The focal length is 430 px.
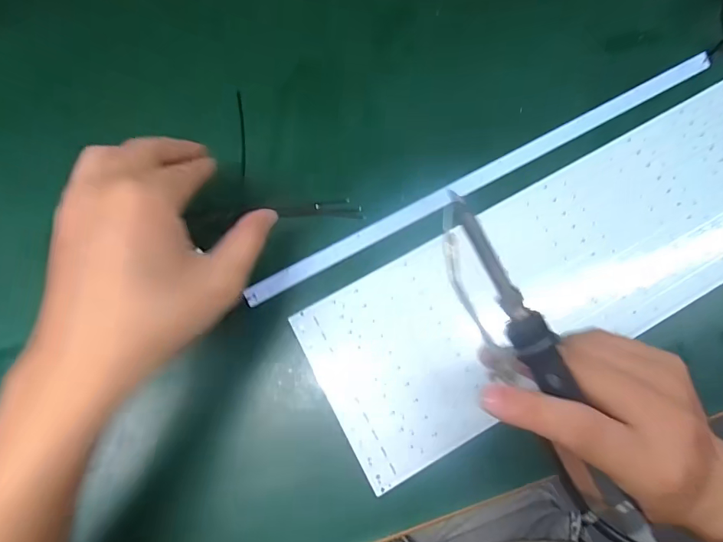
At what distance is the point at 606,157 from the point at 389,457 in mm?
268

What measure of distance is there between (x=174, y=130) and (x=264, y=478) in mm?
377

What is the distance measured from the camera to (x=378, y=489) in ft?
0.899

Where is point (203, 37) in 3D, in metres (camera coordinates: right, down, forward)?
(-0.173, -0.260, 0.504)

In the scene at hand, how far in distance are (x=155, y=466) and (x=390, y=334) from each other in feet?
0.599

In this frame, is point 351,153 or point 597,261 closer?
point 597,261

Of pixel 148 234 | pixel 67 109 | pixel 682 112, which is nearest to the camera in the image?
pixel 148 234

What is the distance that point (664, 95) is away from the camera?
320mm

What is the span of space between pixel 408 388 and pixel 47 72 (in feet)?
1.308

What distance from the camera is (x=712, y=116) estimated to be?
312mm

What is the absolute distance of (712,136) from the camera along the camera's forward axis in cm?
30.8

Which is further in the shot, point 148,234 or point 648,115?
point 648,115

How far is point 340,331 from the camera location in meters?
0.303

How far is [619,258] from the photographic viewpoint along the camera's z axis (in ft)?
0.962

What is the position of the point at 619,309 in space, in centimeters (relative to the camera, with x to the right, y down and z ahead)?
(17.9, 2.7, 28.4)

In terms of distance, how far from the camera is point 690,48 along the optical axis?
32.3cm

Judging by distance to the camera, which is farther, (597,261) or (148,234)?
(597,261)

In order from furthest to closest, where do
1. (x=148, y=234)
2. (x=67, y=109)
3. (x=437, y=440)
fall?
(x=67, y=109) → (x=437, y=440) → (x=148, y=234)

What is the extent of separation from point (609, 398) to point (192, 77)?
0.517 meters

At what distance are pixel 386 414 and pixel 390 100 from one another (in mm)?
247

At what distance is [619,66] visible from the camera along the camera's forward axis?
32.7 cm

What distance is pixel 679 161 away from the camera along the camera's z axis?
305mm

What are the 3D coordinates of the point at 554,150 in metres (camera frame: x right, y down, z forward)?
(0.148, -0.092, 0.317)
